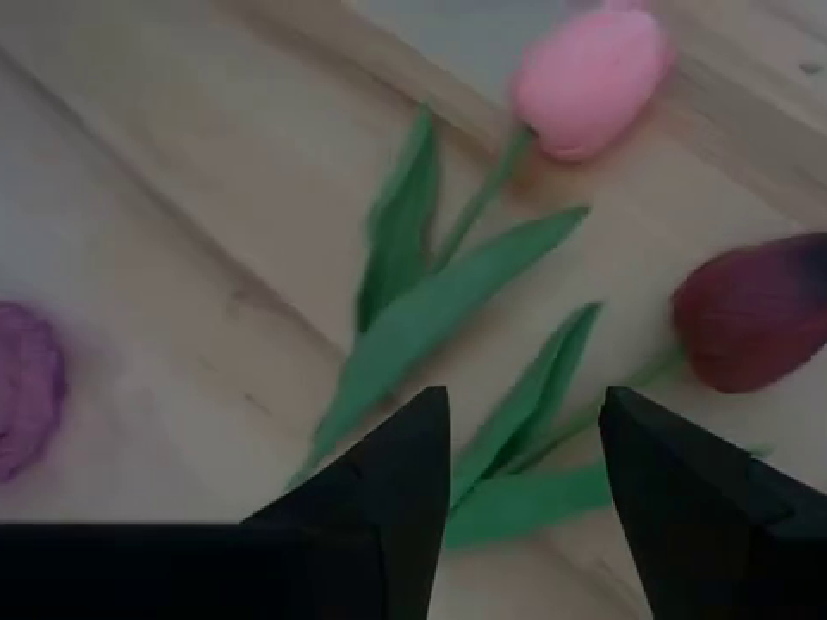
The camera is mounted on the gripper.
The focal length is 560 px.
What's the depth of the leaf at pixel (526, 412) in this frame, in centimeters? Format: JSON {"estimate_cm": 16}
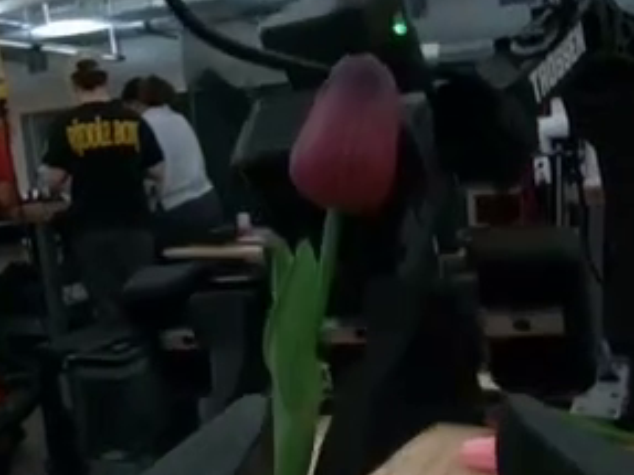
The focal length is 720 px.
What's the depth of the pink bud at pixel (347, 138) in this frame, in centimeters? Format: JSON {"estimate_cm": 24}
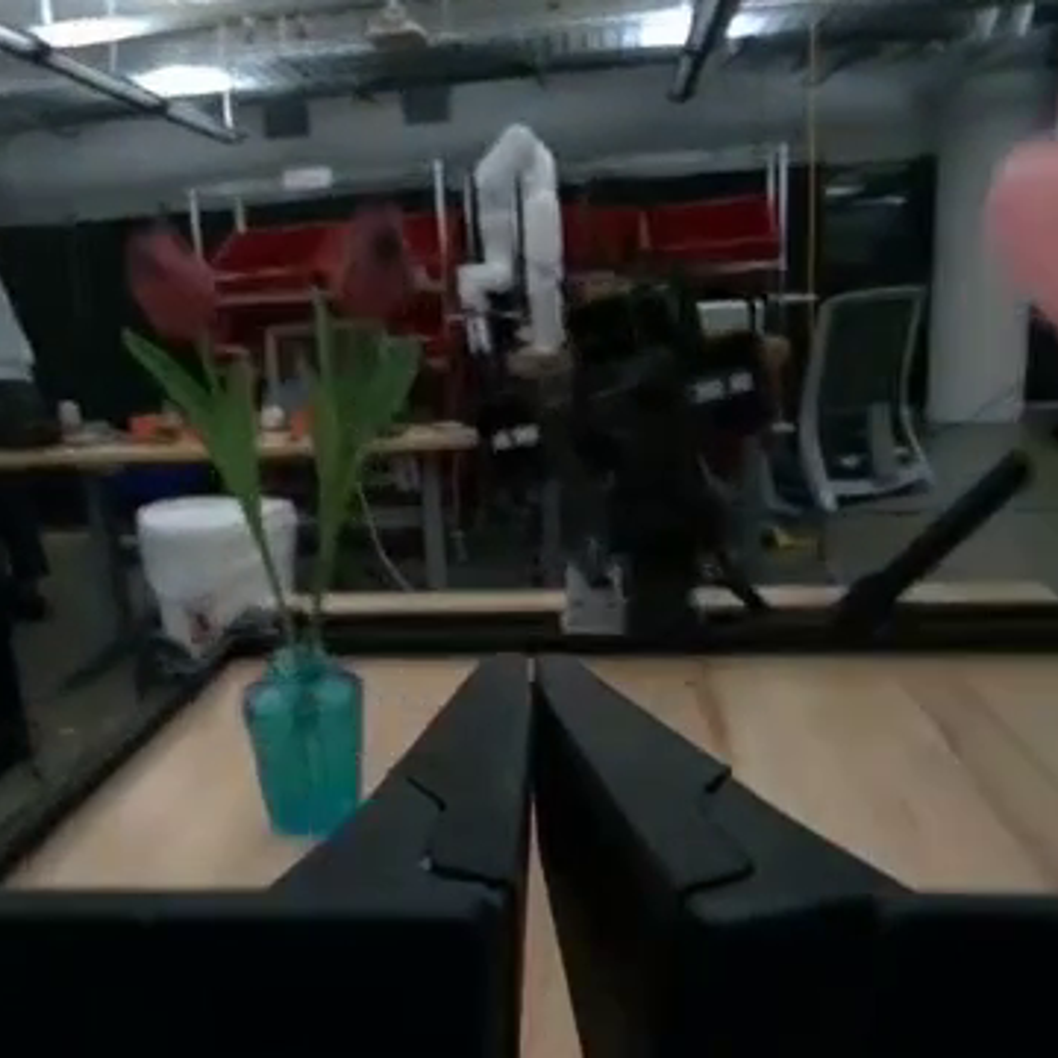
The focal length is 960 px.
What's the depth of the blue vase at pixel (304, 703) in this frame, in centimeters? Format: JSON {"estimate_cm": 52}
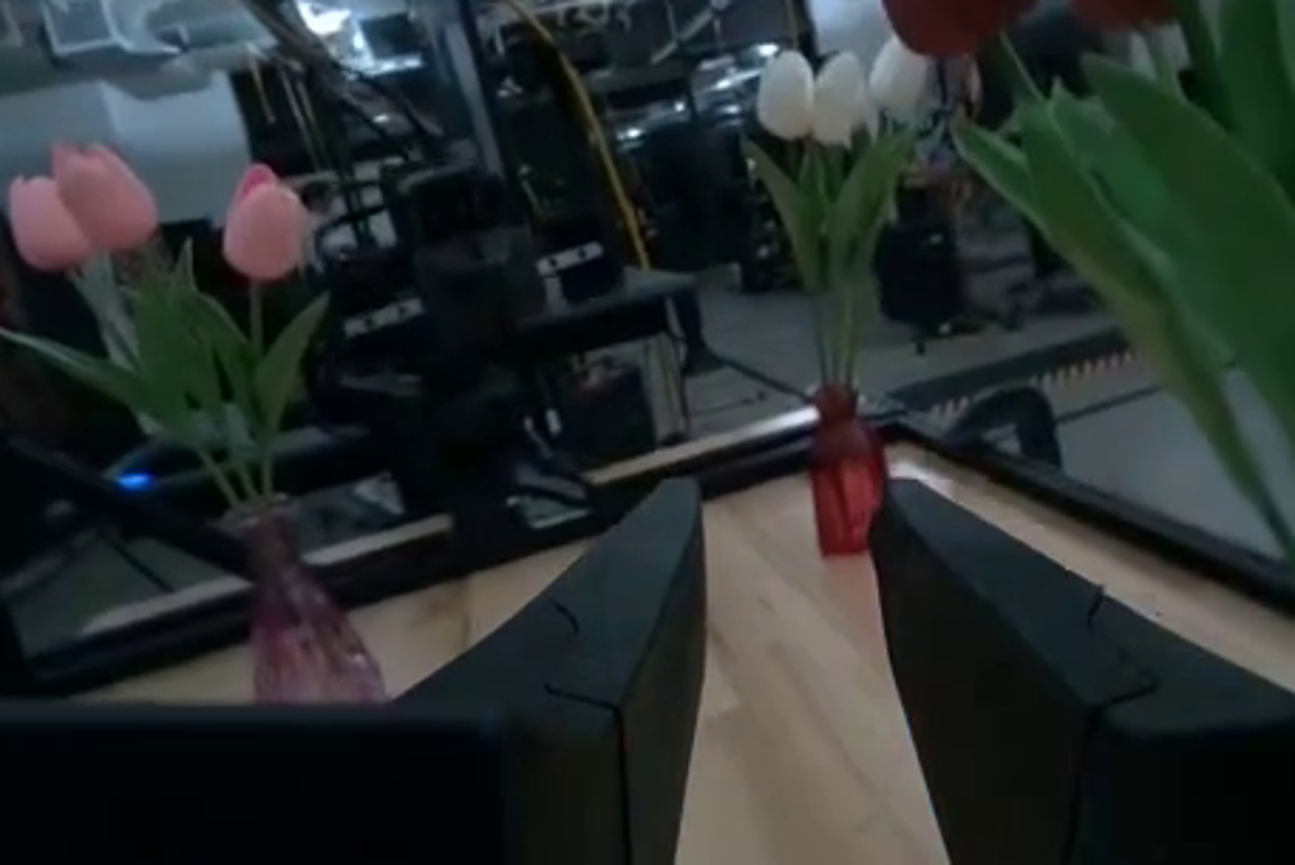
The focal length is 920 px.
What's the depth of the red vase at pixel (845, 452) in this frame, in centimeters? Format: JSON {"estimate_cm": 62}
